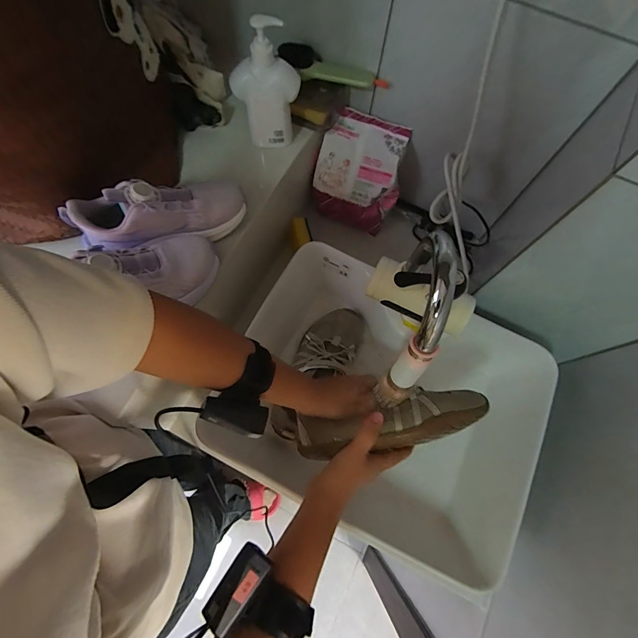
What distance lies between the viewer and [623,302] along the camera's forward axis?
46.7cm

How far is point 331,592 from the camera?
1215 mm

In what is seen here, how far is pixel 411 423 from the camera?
411mm

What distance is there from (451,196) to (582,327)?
29.3cm

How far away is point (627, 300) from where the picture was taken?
46.1cm

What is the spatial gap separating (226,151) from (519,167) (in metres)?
0.503

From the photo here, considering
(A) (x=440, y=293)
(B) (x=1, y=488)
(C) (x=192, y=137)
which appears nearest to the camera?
(B) (x=1, y=488)

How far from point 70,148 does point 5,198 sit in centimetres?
10.0

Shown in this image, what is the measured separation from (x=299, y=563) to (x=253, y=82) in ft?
1.984

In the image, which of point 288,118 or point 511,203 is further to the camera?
point 511,203

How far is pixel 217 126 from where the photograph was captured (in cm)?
60.5

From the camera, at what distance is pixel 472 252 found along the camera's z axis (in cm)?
74.5

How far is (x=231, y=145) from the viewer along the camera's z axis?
599 mm

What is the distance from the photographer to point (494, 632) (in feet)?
1.731

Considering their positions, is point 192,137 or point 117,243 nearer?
point 117,243

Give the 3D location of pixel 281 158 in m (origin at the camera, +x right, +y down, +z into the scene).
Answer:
(-0.065, -0.277, 0.592)

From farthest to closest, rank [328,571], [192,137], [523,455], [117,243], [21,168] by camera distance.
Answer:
[328,571] → [192,137] → [523,455] → [117,243] → [21,168]

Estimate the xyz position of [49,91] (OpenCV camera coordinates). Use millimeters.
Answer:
(-292, -246, 370)

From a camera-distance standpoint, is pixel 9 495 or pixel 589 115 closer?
pixel 9 495

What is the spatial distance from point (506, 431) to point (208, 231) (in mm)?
569

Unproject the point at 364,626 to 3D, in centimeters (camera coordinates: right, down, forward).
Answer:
(15.1, 101.6, 113.8)

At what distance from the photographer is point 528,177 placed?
595 mm

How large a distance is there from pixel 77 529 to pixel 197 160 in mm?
546
